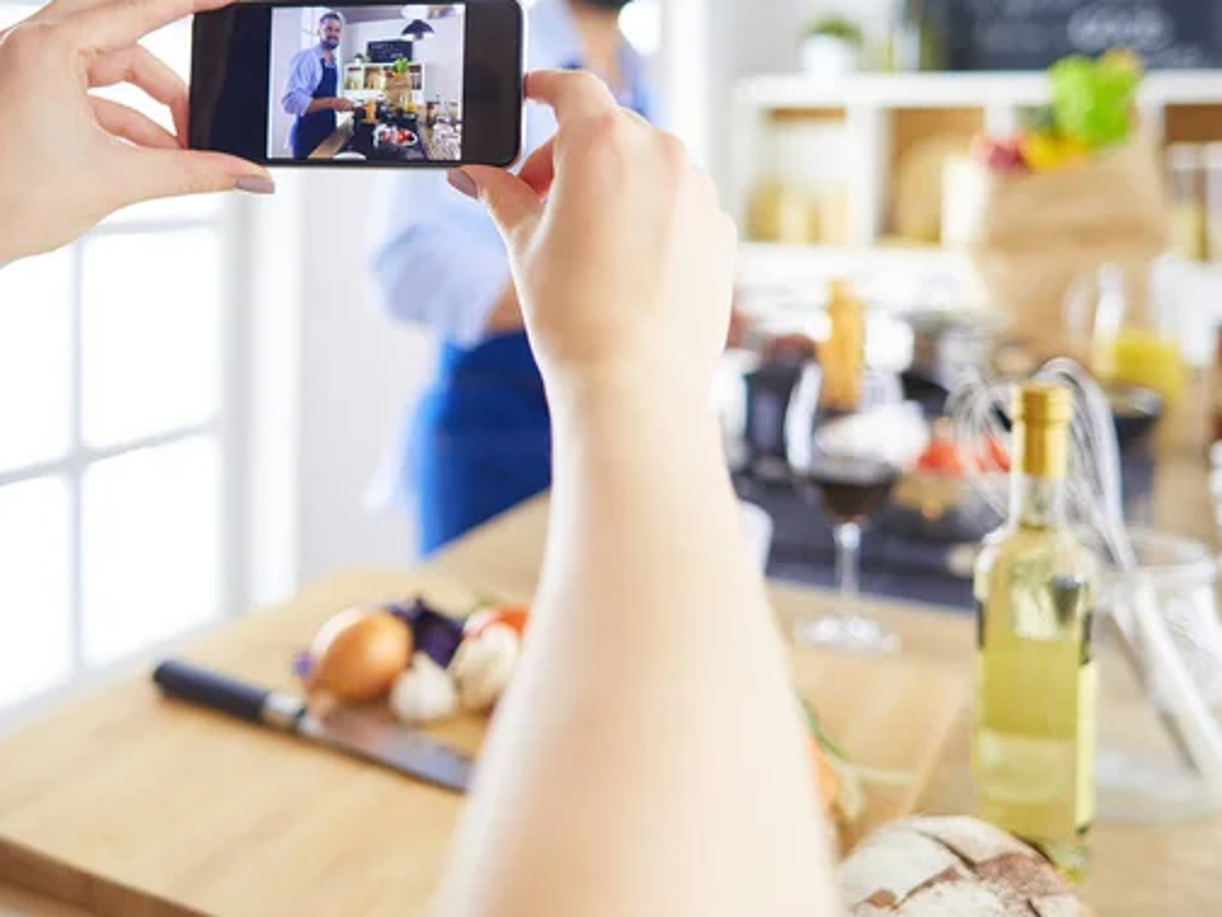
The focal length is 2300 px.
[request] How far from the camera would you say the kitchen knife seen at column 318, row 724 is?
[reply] approximately 133.9 centimeters
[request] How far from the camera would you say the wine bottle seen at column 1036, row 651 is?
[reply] approximately 120.8 centimeters
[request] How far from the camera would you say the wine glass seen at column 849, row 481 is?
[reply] approximately 164.5 centimeters
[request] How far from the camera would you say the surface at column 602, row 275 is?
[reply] approximately 87.4 centimeters
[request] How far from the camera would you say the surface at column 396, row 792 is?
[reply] approximately 127.8 centimeters
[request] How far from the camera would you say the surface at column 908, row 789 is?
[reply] approximately 132.3 centimeters
